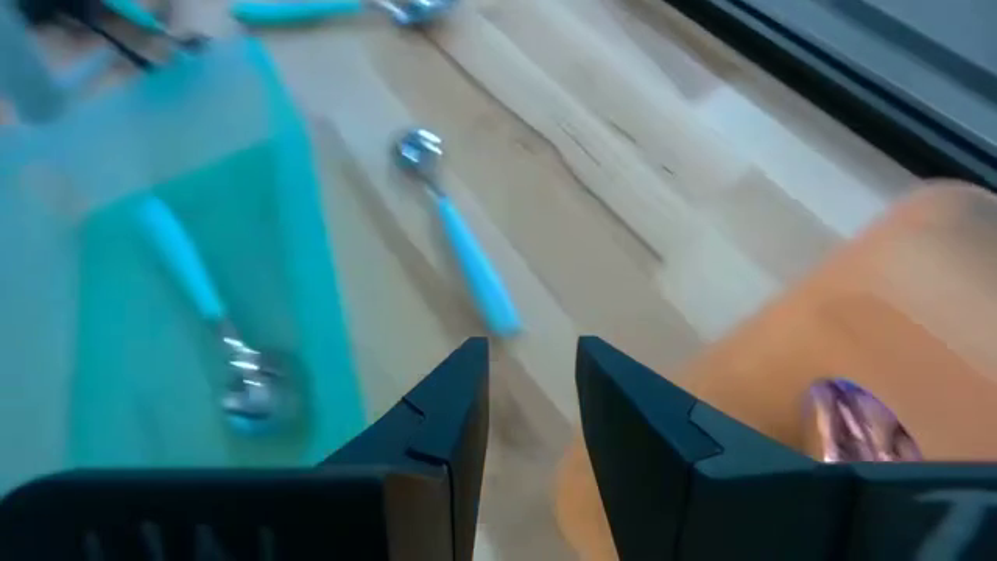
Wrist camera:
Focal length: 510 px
Which way is the purple spoon at pixel 849,413 from the hand, and how far along each of the hand's axes? Reply in plain English. 12.1 cm right, 5.7 cm down and 6.2 cm forward in the gripper frame.
Please say if the orange tray at pixel 849,296 is on the left or right of the tool. Tell me briefly. Right, I think.
what's the forward distance to the orange tray at pixel 849,296 from the fingertips along the gripper's axis
Tell me briefly. 12.0 cm ahead.
